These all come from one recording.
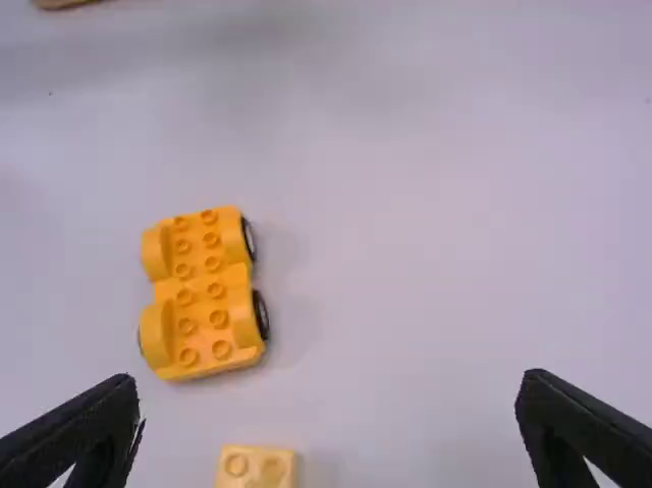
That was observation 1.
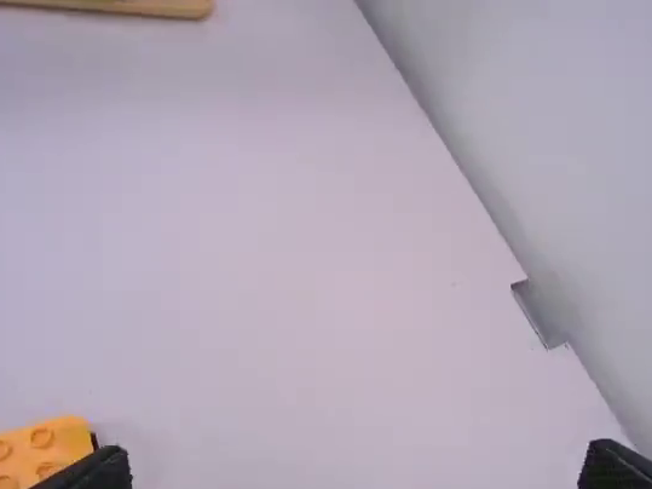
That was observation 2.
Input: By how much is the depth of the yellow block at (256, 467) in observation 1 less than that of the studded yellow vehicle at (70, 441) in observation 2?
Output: 45 mm
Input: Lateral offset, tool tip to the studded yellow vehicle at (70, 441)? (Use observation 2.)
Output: 130 mm to the left
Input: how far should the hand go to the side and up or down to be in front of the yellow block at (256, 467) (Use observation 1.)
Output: 31 mm to the left, then 84 mm down
